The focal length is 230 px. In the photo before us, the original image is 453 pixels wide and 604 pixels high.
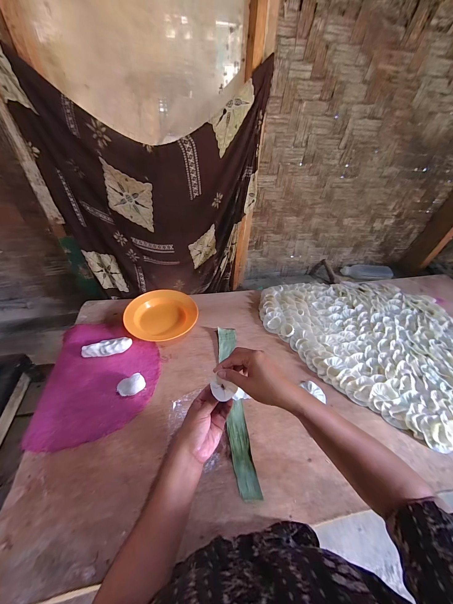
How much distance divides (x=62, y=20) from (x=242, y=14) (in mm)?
360

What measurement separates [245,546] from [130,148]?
80.4 cm

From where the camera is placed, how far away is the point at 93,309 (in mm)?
763

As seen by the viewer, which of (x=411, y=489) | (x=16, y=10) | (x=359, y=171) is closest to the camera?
(x=411, y=489)

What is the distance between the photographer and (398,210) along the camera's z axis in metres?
0.936

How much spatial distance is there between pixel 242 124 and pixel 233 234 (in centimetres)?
27.7

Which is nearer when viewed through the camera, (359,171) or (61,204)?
(61,204)

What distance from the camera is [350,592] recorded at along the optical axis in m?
0.228

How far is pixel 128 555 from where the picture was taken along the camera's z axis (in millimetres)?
298

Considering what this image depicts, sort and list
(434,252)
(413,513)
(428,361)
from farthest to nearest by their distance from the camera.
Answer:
(434,252) > (428,361) > (413,513)

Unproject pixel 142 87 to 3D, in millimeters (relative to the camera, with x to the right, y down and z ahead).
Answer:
(-199, -507, 550)

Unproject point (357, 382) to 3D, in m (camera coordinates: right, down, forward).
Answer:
(0.337, 0.208, 0.600)

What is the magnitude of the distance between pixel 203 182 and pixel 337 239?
66.7 cm

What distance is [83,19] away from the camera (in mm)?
462

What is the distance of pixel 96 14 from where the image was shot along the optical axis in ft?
1.514

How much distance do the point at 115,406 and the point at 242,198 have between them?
62.9 cm

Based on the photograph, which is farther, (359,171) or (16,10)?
(359,171)

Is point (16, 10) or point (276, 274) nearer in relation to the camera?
point (16, 10)

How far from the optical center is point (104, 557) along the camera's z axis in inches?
14.87

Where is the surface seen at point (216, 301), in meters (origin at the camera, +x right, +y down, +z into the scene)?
(-0.036, -0.003, 0.821)

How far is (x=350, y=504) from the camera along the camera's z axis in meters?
0.447

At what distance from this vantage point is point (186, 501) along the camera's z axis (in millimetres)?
344

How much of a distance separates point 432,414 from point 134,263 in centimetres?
88.8
